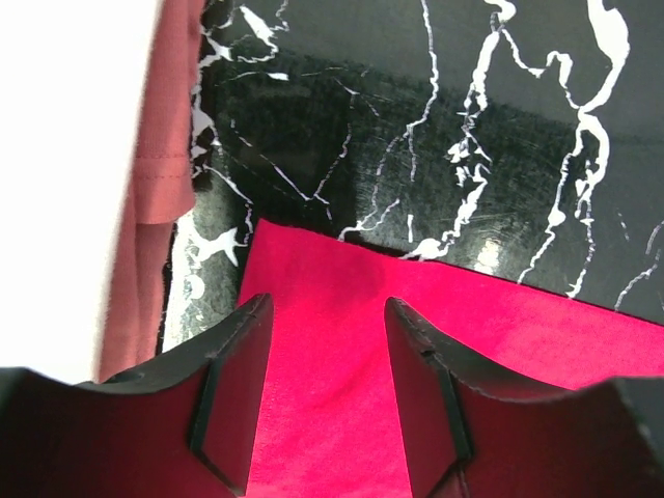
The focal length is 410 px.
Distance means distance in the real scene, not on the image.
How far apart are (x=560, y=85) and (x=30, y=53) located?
16.7 centimetres

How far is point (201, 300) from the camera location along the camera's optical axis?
157mm

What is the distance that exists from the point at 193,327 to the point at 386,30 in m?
0.131

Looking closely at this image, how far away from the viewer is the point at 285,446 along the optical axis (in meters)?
0.182

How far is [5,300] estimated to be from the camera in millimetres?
106

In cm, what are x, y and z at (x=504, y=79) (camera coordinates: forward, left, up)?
(14.8, -6.3, 6.4)

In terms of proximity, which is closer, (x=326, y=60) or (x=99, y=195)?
(x=99, y=195)

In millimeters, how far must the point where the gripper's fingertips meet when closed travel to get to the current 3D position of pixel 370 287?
24

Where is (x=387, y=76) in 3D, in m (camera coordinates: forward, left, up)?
(0.142, -0.019, 0.062)

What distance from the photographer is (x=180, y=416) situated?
0.202ft

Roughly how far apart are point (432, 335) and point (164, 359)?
6.3cm

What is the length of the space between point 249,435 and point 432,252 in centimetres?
9.7

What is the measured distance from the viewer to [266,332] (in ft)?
0.439

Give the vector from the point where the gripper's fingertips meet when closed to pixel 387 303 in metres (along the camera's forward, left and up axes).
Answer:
(0.008, -0.023, 0.000)

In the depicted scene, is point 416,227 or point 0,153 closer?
point 0,153

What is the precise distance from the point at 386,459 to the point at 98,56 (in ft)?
0.634

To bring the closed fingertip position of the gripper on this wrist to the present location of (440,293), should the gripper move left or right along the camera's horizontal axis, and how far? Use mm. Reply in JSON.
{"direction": "right", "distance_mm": 47}

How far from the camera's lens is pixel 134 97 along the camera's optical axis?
0.316 feet

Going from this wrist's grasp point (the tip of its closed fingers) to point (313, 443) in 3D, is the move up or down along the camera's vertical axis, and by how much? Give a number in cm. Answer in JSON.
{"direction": "down", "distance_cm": 6.8}

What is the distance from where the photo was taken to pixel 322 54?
0.137m

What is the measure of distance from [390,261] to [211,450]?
0.339ft

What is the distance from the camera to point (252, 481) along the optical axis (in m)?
0.183

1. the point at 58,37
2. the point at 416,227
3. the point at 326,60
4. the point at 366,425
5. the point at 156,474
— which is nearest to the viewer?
the point at 156,474

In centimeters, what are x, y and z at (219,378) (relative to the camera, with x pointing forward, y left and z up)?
(8.1, 2.3, -2.5)

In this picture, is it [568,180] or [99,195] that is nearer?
[99,195]

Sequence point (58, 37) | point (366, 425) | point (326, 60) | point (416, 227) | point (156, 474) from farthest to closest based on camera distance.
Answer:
point (366, 425), point (416, 227), point (326, 60), point (58, 37), point (156, 474)

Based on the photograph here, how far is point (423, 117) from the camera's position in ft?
0.485
